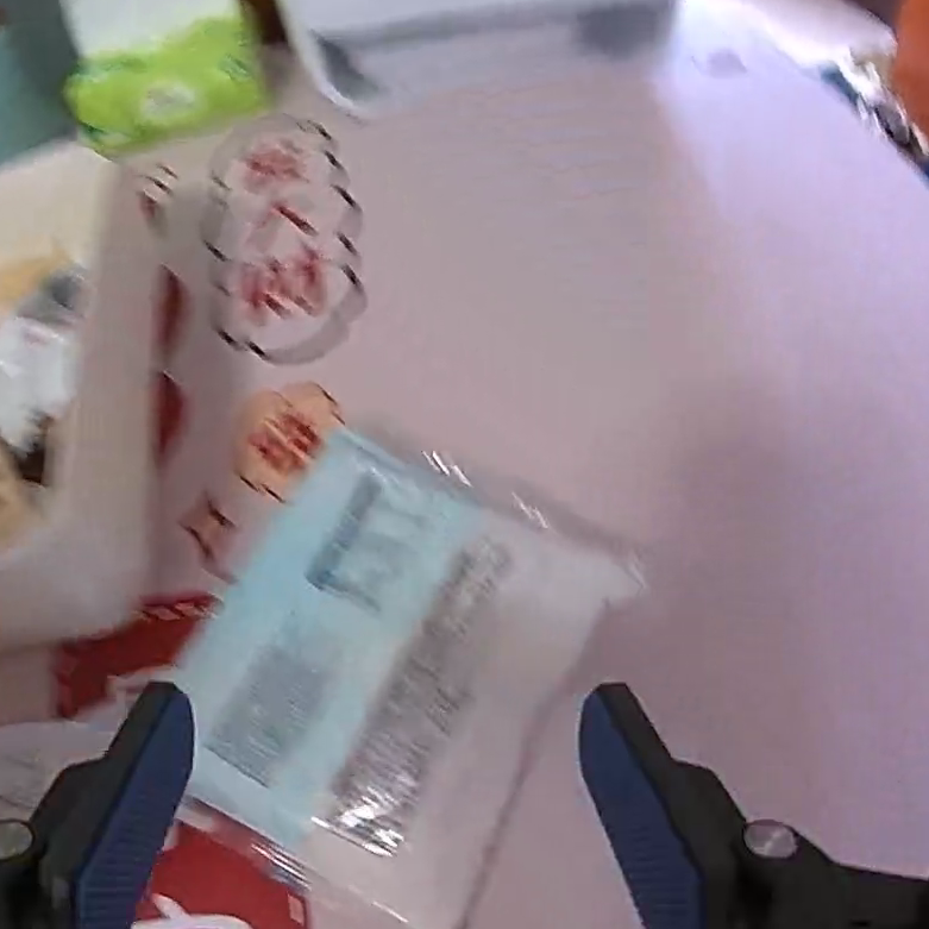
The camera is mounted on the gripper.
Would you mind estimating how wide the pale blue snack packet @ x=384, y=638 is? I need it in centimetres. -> 11.8 centimetres or so.
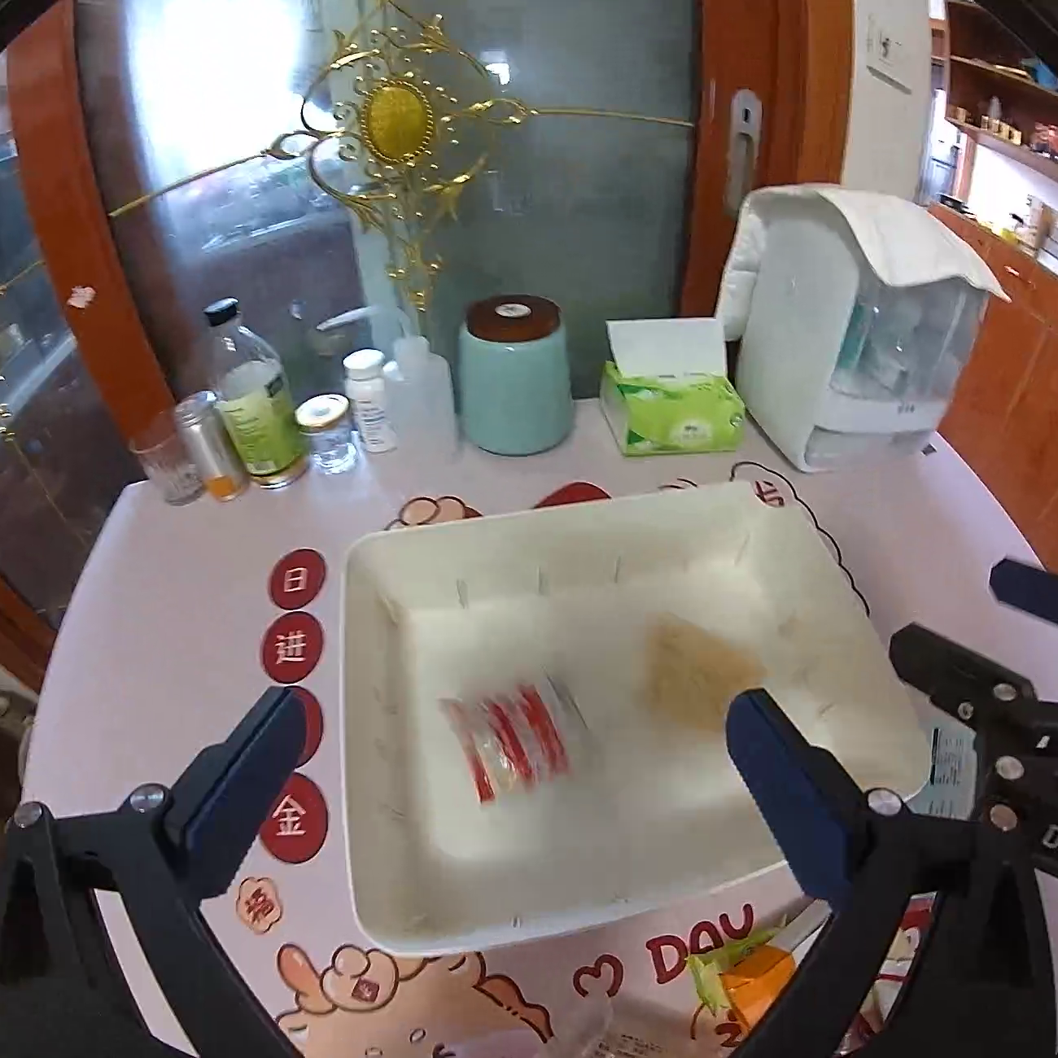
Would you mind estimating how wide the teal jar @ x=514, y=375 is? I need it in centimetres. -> 10.4 centimetres or so.
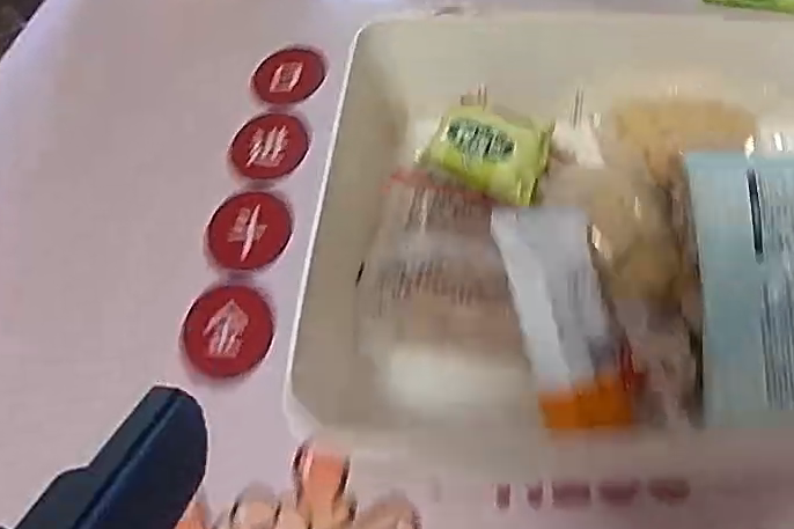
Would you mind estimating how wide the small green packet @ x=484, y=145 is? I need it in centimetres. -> 6.4 centimetres or so.
